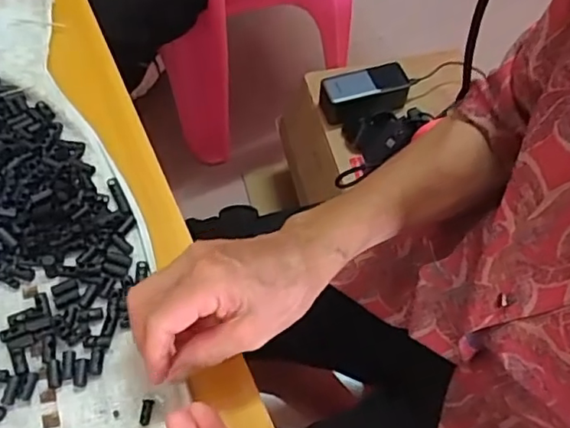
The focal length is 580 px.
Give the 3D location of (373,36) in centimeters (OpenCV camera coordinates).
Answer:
(29.3, -58.6, 190.6)

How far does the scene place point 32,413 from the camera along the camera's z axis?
1.272ft

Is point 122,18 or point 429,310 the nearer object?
point 429,310

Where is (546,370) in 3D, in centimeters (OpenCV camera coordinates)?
(15.7, 9.4, 34.2)

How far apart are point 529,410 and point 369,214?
17.1cm

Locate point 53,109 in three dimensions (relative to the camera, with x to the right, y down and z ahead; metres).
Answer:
(-0.205, -0.092, 0.518)

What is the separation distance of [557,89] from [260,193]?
0.80m

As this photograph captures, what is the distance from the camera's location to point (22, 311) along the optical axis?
16.60 inches

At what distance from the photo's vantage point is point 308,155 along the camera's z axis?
0.93m

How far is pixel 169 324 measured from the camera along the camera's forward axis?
1.132 ft

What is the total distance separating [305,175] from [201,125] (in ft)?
0.83

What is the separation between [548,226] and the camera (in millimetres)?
356

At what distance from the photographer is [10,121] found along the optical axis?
50.5 centimetres

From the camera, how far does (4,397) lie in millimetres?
390

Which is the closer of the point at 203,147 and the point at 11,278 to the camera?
the point at 11,278

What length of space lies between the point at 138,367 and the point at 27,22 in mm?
373

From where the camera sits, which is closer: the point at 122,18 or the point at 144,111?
the point at 122,18

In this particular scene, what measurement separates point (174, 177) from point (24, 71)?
0.55 meters

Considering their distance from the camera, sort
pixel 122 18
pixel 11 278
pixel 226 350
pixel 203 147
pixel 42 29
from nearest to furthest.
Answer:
pixel 226 350, pixel 11 278, pixel 42 29, pixel 122 18, pixel 203 147

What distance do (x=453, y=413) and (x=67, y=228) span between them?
33.2 centimetres

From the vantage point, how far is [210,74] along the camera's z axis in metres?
0.97

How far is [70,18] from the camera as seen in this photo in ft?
1.93

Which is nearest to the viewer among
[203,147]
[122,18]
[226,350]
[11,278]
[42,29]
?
[226,350]
